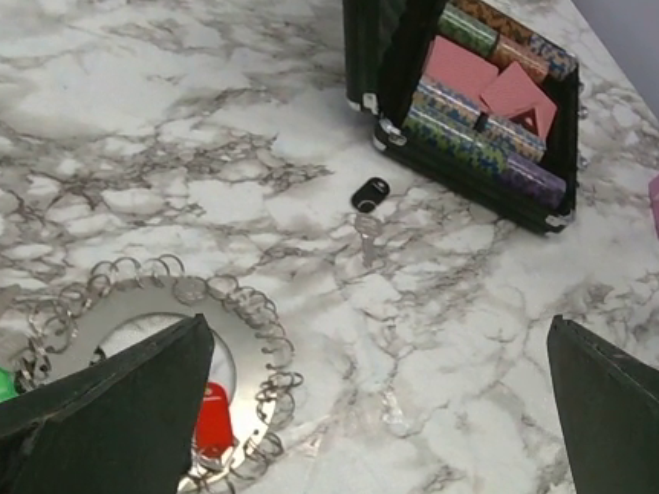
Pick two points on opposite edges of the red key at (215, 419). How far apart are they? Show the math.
Actual size ≈ 4.6 cm
Endpoints: (215, 384), (215, 458)
Apparent size = 458 - 384 = 74 px
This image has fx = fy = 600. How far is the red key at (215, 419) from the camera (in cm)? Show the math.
Depth = focal length * actual size / apparent size = 600 * 4.6 / 74 = 37.3 cm
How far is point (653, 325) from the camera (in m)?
0.608
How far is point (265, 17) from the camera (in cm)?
58.6
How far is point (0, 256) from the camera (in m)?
0.362
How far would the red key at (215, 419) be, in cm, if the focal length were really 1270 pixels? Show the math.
Depth = focal length * actual size / apparent size = 1270 * 4.6 / 74 = 78.9 cm
